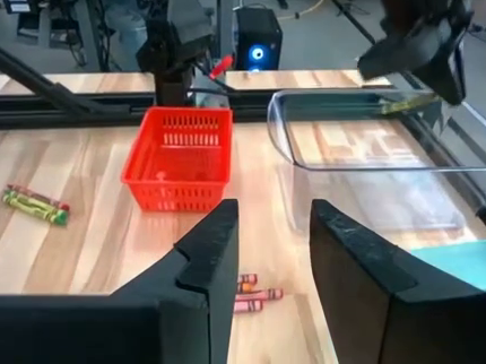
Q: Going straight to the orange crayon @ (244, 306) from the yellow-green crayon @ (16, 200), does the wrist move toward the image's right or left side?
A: right
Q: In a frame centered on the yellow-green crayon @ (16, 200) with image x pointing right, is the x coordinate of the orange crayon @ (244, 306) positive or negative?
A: positive
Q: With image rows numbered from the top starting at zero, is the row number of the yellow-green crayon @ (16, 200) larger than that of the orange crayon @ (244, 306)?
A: no
